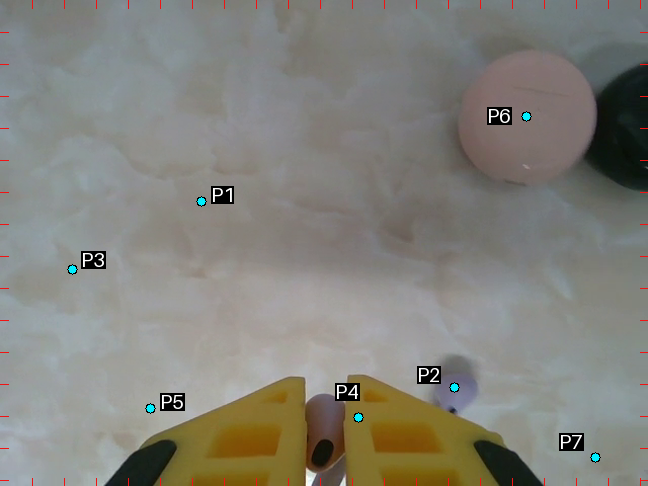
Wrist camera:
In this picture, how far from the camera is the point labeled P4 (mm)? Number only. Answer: 71
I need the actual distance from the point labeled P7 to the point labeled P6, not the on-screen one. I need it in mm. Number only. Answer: 140
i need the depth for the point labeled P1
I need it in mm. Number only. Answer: 165
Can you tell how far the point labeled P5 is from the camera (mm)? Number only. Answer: 165
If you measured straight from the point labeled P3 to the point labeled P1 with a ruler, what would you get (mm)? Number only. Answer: 62
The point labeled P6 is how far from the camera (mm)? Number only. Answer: 144
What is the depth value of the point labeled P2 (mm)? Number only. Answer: 154
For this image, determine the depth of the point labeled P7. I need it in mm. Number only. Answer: 162
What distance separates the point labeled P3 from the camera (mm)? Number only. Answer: 166
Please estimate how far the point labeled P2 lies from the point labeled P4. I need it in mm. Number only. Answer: 98
